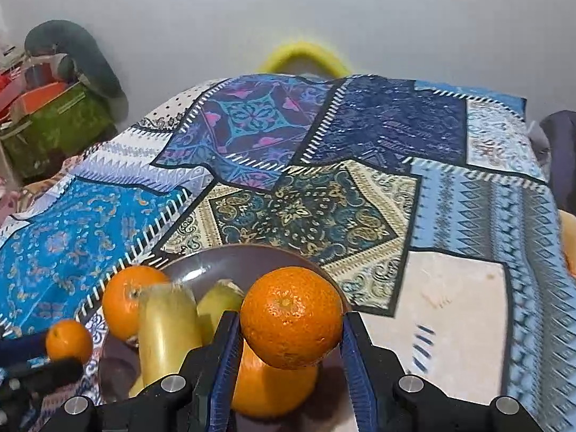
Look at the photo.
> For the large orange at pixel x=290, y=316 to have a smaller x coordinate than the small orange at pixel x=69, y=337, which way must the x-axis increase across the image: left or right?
left
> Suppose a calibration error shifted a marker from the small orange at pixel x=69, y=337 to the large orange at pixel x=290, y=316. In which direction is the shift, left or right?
right
